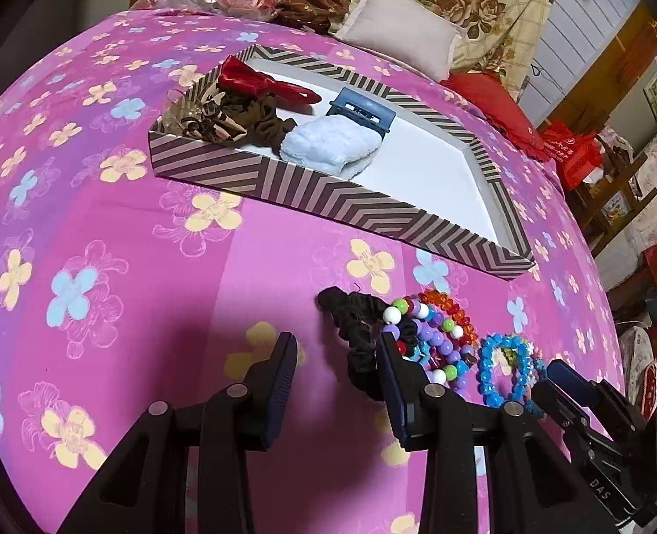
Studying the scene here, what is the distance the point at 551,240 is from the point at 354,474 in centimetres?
47.9

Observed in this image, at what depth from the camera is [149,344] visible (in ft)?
0.357

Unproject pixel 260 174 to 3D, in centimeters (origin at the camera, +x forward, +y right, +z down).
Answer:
(15.1, -4.1, -5.5)

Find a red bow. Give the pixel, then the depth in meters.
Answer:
(258,83), 0.178 meters

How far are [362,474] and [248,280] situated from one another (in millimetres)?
124

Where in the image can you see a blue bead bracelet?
(504, 373)

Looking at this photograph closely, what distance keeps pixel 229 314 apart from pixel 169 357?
1.56 inches

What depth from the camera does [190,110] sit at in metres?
0.161

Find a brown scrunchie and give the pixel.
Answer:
(245, 122)

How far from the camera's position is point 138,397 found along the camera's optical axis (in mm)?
94

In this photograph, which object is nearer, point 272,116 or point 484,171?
point 272,116

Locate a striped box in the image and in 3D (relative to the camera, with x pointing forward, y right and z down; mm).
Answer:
(337,195), at (162, 6, -44)

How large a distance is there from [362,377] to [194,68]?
0.345 m

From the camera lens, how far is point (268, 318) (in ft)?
0.456

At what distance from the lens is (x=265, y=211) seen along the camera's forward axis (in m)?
0.171

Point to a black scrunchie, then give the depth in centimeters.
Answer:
(355,322), 12.5 centimeters

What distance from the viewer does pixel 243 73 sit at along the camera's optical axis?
180 millimetres

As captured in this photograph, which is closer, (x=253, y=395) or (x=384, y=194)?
(x=253, y=395)

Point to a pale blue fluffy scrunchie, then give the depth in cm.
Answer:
(329, 144), 16.7 cm

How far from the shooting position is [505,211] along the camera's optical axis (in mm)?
255

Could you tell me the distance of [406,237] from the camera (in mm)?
192

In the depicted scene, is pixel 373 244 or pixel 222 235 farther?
pixel 373 244

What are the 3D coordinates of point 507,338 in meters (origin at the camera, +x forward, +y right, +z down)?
(0.178, 0.145, 0.058)
